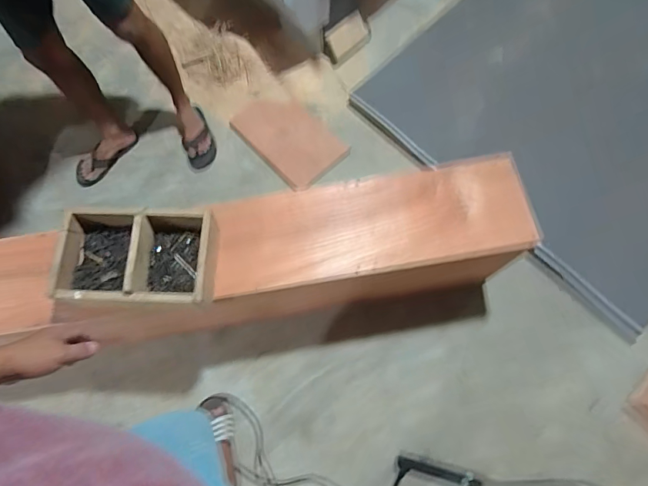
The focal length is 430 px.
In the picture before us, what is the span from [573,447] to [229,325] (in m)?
1.065

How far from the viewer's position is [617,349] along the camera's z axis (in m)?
1.387

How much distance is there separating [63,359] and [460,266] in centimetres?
92.5

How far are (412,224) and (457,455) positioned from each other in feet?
2.279

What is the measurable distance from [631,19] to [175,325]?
6.781ft

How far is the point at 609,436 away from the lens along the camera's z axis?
4.238ft

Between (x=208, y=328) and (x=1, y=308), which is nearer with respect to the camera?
(x=1, y=308)

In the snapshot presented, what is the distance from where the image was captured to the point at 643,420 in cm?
130.2

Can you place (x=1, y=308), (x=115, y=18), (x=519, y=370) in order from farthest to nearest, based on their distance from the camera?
(x=519, y=370)
(x=115, y=18)
(x=1, y=308)

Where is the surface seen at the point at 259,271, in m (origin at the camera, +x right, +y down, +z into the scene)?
(-0.159, 0.070, 1.038)

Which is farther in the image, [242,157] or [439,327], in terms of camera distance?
[242,157]

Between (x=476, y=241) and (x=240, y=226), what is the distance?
587mm

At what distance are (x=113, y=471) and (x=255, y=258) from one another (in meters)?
0.775

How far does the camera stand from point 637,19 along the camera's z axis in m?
1.813

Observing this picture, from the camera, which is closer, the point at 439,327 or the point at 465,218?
the point at 465,218

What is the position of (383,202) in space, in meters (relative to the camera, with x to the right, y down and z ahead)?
(0.152, -0.106, 1.145)

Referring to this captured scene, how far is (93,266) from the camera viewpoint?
3.234ft

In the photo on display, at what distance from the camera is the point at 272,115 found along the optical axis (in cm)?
167.3

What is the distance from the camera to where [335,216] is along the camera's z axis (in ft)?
3.604

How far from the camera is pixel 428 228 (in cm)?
112.8

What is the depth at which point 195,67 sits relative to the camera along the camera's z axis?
1.691 metres

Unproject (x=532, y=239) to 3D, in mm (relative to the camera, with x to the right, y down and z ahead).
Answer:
(505, -7, 1096)

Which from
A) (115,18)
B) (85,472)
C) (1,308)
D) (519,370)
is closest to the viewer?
(85,472)
